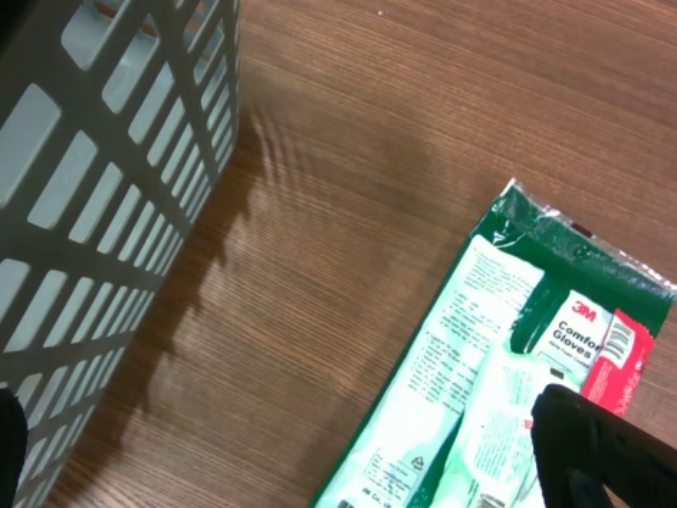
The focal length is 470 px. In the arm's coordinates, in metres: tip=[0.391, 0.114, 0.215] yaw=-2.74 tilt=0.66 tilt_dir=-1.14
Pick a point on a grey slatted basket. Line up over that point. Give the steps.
Grey slatted basket: at (51, 251)
Going straight down, the gripper lands at: (296, 368)
Offset right in the picture ~ -0.080 m
Offset up in the picture ~ 0.044 m
Picture right, in the arm's axes = (cos(yaw), sin(yaw)) = (cos(-2.74), sin(-2.74)) = (-0.920, -0.391)
Picture up, in the arm's axes = (-sin(yaw), cos(yaw)) = (0.391, -0.920)
Move = offset right * picture right + offset up * picture up = -0.080 * (-0.920, -0.391) + 0.044 * (0.391, -0.920) = (0.091, -0.009) m
Target = tip + move = (0.391, 0.114) + (0.091, -0.009) = (0.482, 0.105) m
Distance to move = sqrt(0.091**2 + (-0.009)**2) = 0.091 m
Lined up before moving (within 0.02 m)? 0.091 >= 0.02, so no
